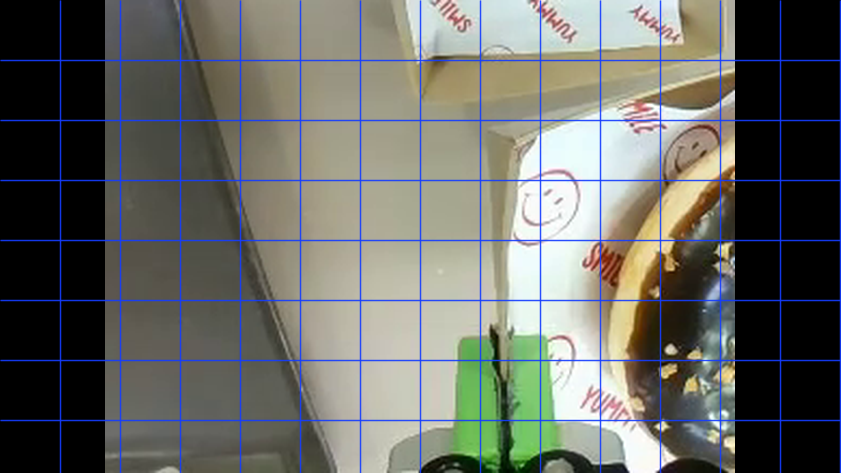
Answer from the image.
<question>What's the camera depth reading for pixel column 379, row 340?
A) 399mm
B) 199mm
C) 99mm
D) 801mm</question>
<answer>A</answer>
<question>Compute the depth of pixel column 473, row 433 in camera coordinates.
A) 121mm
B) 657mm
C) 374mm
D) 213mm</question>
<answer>A</answer>
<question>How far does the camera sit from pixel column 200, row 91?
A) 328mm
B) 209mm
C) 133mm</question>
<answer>A</answer>
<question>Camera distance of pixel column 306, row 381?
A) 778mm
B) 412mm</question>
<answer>B</answer>
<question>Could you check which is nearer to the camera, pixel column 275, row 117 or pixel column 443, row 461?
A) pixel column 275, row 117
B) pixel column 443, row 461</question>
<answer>B</answer>
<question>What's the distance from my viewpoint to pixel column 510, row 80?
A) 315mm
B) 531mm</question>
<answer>A</answer>
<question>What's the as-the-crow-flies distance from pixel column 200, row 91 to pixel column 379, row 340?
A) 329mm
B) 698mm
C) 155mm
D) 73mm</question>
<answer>C</answer>
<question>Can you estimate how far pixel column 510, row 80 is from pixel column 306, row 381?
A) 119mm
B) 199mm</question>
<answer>B</answer>
